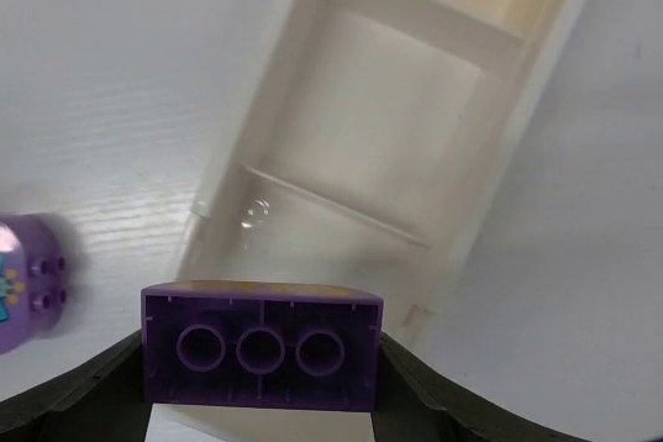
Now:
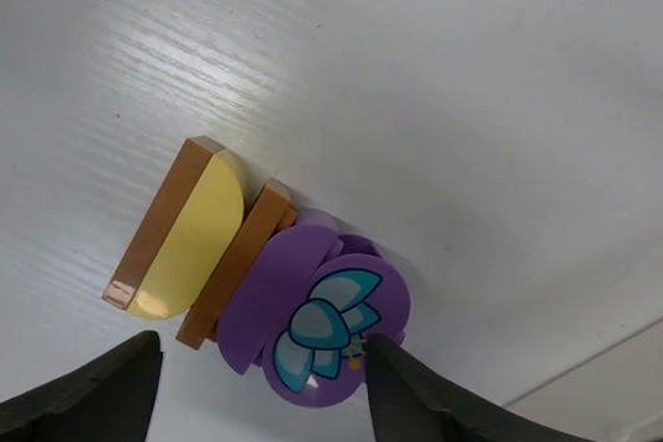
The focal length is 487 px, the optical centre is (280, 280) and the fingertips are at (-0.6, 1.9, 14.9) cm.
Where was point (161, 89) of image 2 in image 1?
out of view
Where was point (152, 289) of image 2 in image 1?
out of view
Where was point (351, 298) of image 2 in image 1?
out of view
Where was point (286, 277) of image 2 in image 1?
out of view
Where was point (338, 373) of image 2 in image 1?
[8, 312]
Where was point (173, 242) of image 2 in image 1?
out of view
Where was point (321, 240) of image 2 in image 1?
out of view
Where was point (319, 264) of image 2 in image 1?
out of view
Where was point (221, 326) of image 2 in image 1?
out of view
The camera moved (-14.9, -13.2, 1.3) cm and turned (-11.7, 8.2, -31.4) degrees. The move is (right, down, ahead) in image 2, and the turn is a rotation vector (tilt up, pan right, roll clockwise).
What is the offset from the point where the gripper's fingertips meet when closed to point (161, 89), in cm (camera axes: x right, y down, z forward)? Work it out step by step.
Match in image 1: out of view, so can't triangulate
Depth ≈ 17.4 cm
Right of the camera = (x - centre x) * depth / focal length = (161 - 280) * 17.4 / 487 = -4.3 cm
Down from the camera = (y - centre y) * depth / focal length = (89 - 280) * 17.4 / 487 = -6.8 cm
From the fingertips = (right, down, depth) - fingertips = (-4.3, -6.8, 17.4) - (-0.6, 1.9, 14.9) = (-3.7, -8.7, 2.5) cm
Between the fingers? no
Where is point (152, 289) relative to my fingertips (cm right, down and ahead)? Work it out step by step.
Match in image 1: out of view, so can't triangulate
Depth ≈ 16.6 cm
Right of the camera = (x - centre x) * depth / focal length = (152 - 280) * 16.6 / 487 = -4.4 cm
Down from the camera = (y - centre y) * depth / focal length = (289 - 280) * 16.6 / 487 = 0.3 cm
From the fingertips = (right, down, depth) - fingertips = (-4.4, 0.3, 16.6) - (-0.6, 1.9, 14.9) = (-3.8, -1.6, 1.7) cm
Between the fingers? no
